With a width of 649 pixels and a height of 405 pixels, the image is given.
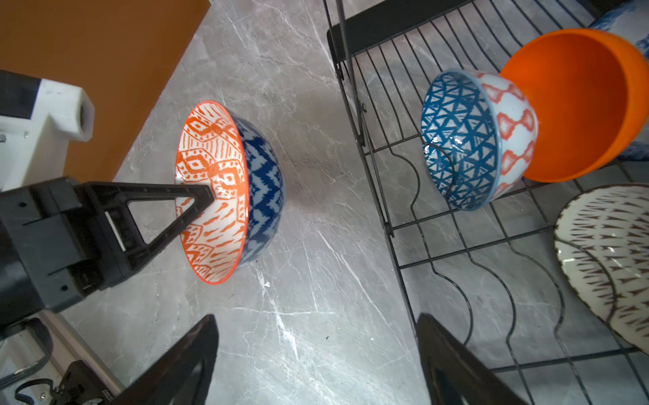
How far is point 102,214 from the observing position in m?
0.148

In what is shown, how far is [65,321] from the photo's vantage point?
0.379 metres

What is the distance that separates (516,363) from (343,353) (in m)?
0.154

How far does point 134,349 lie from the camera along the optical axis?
0.324 meters

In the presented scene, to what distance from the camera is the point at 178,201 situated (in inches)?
7.61

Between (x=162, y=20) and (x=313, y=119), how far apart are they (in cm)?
42.4

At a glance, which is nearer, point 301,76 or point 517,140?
point 517,140

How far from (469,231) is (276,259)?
0.225m

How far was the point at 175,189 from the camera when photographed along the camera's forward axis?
18.6cm

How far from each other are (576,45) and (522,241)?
158 millimetres

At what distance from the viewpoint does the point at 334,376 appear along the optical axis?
241 mm

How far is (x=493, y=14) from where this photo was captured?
0.984 feet

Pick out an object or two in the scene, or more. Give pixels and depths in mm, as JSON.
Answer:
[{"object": "blue triangle-patterned bowl", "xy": [460, 140], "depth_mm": 247}, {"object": "plain orange bowl", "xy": [575, 105], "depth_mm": 186}]

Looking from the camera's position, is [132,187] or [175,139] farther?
[175,139]

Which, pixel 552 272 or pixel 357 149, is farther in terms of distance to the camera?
pixel 357 149

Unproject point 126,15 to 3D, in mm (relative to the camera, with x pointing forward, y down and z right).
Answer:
(440, -328, -367)

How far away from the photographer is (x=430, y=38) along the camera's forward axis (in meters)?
0.320

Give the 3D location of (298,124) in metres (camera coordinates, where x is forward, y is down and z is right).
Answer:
(0.351, -0.104, -0.027)
